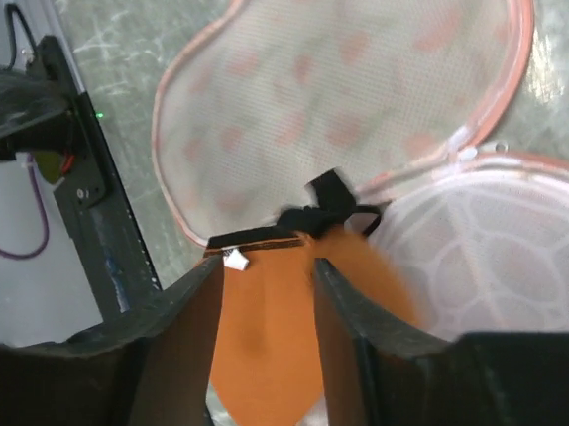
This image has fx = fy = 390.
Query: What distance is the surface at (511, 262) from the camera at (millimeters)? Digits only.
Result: 226
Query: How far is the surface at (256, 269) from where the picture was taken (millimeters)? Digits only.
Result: 278
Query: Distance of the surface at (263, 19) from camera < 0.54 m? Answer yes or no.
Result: yes
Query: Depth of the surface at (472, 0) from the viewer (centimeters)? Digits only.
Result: 22.2
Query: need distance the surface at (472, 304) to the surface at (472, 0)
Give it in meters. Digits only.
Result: 0.180
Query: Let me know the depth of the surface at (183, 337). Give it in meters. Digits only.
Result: 0.088
